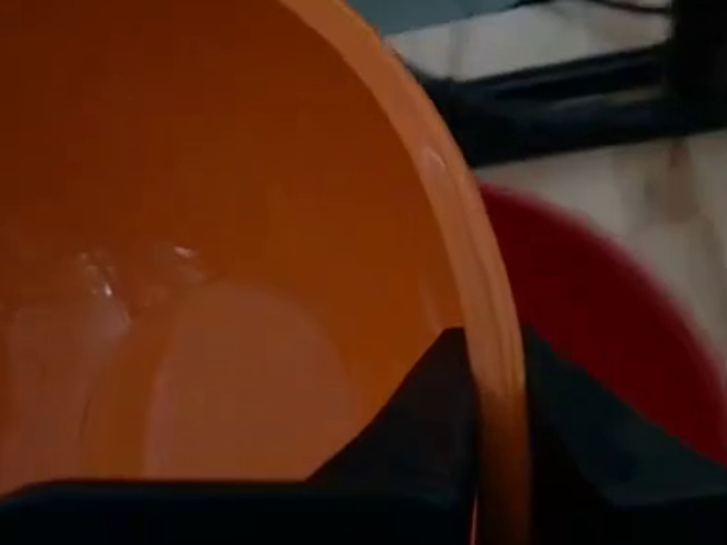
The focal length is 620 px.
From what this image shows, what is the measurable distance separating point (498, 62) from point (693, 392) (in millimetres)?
341

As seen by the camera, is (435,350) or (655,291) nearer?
(435,350)

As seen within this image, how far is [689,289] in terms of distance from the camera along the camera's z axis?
0.307 meters

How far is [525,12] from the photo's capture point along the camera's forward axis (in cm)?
49.4

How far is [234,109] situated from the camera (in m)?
0.151

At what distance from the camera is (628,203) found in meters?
0.351

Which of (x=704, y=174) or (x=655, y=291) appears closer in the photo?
(x=655, y=291)

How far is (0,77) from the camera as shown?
0.163 metres

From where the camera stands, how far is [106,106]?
0.543 ft

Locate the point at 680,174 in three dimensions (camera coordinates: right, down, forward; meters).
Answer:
(0.188, -0.058, 0.350)

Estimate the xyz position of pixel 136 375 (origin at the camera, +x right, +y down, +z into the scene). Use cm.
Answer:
(-6.3, 2.9, 18.0)

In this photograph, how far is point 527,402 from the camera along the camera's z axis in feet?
0.268

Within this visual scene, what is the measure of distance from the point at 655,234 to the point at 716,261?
0.036 meters

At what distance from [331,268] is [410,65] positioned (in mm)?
387

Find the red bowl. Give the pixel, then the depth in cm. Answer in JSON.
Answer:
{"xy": [620, 345], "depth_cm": 21.9}

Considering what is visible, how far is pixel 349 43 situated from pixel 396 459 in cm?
7.1

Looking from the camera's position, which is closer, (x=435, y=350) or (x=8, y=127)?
(x=435, y=350)

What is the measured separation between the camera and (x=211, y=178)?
16.7cm
